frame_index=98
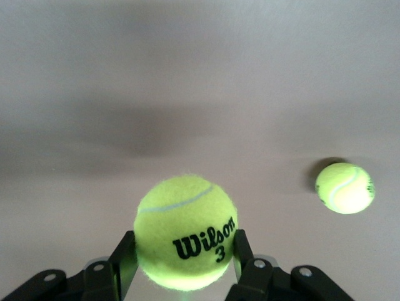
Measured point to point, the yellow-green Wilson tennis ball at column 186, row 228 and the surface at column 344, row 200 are 26.2 centimeters apart.
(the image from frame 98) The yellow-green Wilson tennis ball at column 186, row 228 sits 12.2 centimeters from the camera.
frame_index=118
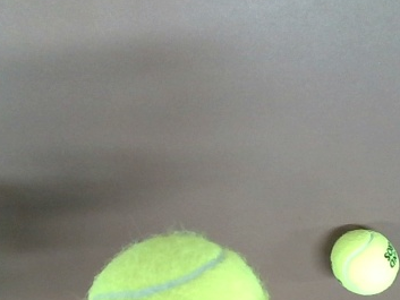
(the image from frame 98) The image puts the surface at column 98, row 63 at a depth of 27.4 centimeters.
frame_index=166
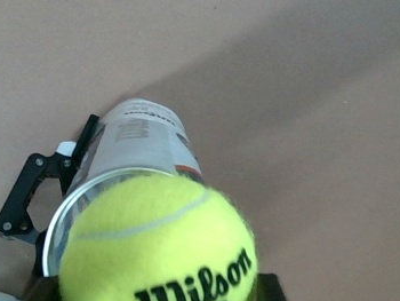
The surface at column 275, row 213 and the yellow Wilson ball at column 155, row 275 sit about 30.0 centimeters from each other.
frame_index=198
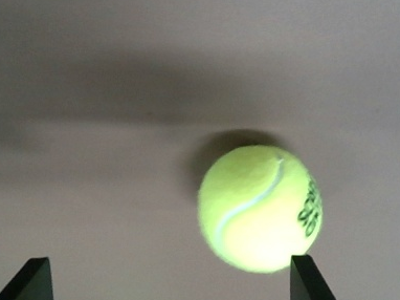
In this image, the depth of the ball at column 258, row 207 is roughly 19.9 centimeters.
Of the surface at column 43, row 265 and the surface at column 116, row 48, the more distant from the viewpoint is the surface at column 116, row 48.
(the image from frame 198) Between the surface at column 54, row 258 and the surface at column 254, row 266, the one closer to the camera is the surface at column 254, row 266.
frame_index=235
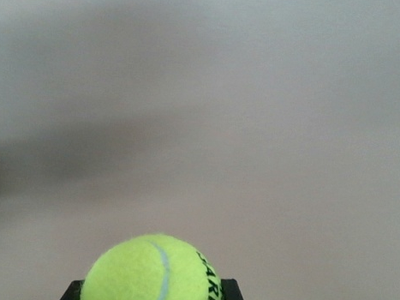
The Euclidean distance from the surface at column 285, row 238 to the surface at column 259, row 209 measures 7.1 centimeters.
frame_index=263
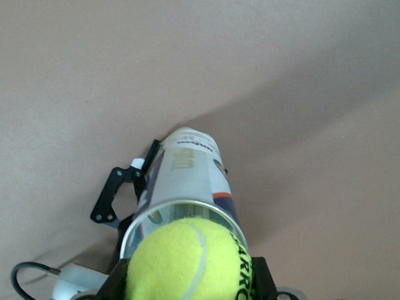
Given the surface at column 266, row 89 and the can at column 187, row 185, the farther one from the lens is the surface at column 266, row 89.
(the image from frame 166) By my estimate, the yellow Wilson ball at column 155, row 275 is 12.6 centimeters from the camera.
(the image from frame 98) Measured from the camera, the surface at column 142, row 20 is 25.1 centimeters away.
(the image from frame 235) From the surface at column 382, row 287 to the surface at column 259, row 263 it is 21.6 centimeters.
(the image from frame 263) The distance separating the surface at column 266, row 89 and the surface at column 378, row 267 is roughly 32.2 centimeters.
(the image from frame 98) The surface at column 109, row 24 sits 25.3 centimeters from the camera.
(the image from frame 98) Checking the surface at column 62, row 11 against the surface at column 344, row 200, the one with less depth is the surface at column 62, row 11.
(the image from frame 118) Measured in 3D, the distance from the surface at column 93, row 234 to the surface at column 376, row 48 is 35.0 centimeters.
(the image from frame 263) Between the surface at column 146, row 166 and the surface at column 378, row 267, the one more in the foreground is the surface at column 146, row 166.
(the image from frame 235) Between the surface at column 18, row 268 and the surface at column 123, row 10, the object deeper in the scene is the surface at column 18, row 268.
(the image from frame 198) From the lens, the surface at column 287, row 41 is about 19.5 centimeters away.
